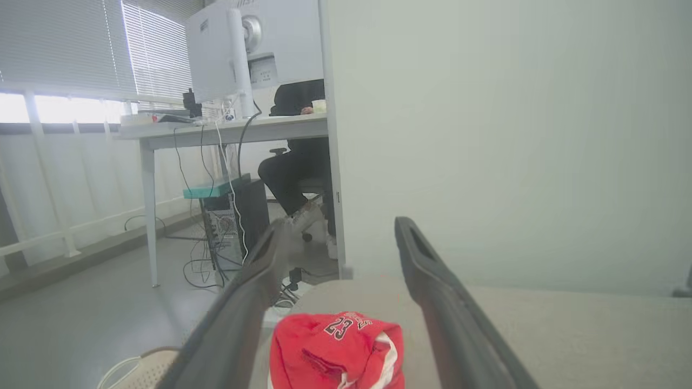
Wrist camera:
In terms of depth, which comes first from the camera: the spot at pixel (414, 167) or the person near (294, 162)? spot at pixel (414, 167)
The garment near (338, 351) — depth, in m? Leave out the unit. 0.325
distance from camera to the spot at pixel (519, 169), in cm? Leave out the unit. 72.1
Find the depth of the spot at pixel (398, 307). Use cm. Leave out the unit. 48.0
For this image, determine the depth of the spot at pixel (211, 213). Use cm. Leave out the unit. 142.9
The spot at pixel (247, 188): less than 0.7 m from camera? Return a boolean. false
